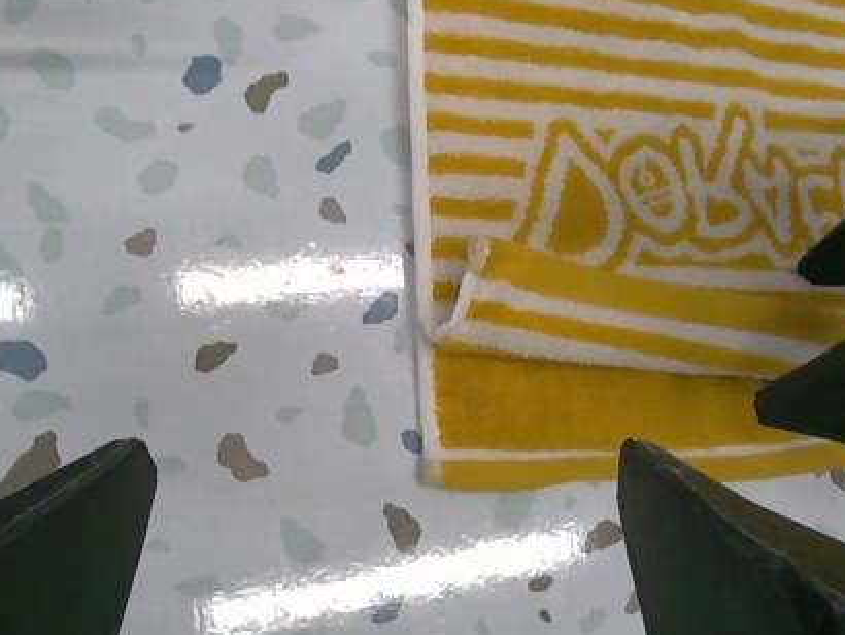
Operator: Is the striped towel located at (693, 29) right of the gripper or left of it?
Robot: The striped towel? right.
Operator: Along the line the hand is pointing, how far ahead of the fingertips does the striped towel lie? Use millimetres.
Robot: Roughly 246 mm.
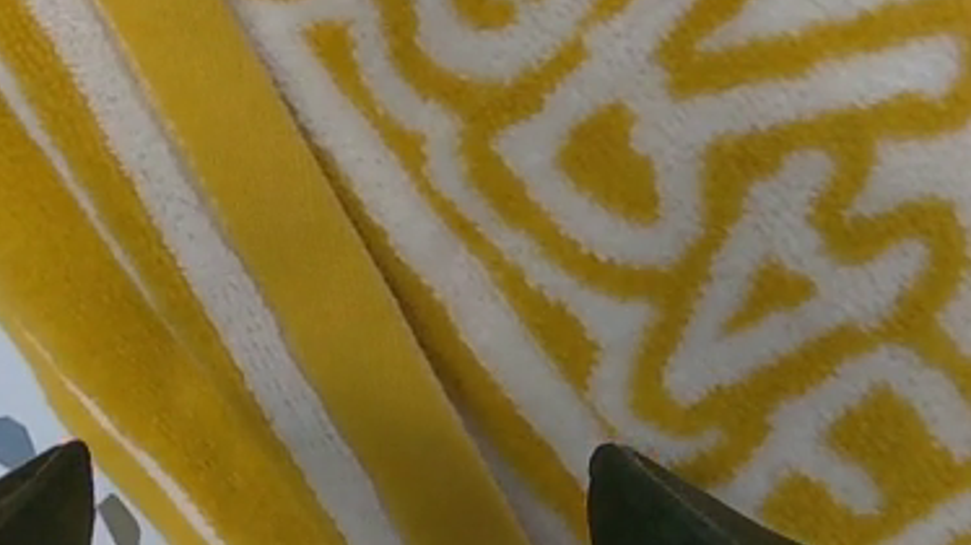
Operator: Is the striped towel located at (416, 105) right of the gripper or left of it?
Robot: The striped towel? right.
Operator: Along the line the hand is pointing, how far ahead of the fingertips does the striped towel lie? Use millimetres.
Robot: Roughly 39 mm.
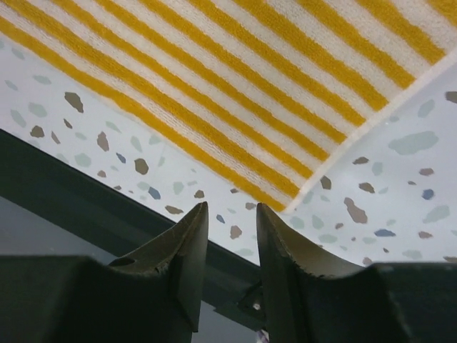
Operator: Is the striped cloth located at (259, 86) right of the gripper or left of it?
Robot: The striped cloth located at (259, 86)? right.
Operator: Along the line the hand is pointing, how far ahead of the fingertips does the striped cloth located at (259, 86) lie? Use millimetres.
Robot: Roughly 85 mm.
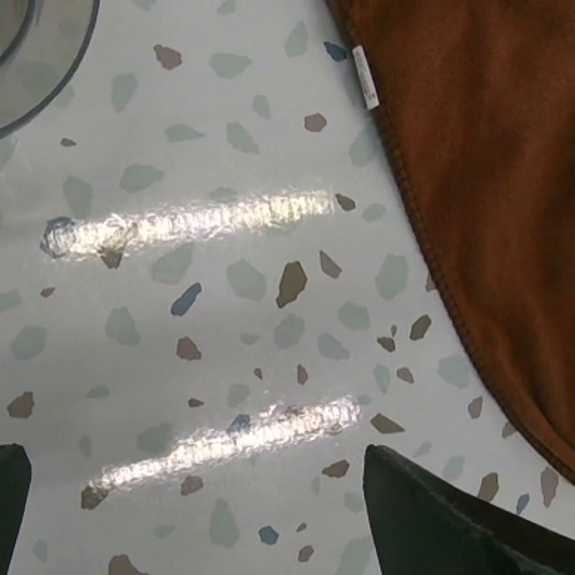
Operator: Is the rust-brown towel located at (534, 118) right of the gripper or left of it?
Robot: The rust-brown towel? right.
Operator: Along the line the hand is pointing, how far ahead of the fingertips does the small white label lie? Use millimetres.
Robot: Roughly 160 mm.
